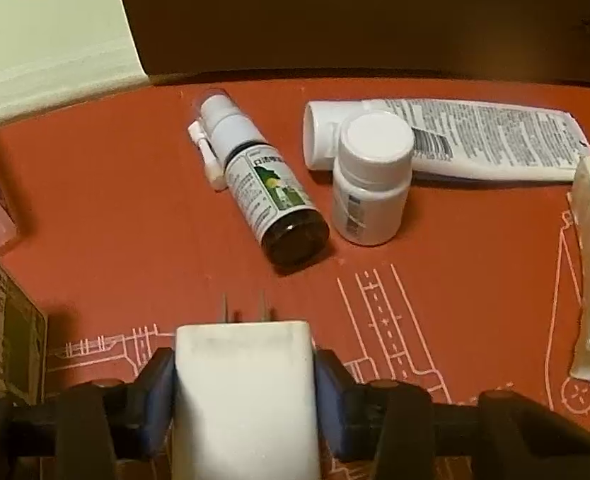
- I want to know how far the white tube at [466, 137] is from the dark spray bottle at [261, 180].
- 9.1 cm.
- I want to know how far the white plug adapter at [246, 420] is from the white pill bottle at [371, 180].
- 8.4 cm.
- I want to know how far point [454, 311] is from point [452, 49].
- 12.6 cm.
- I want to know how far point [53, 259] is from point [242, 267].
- 7.7 cm.
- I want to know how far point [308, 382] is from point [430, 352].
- 5.8 cm.
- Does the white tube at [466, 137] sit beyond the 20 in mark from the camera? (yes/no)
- No.
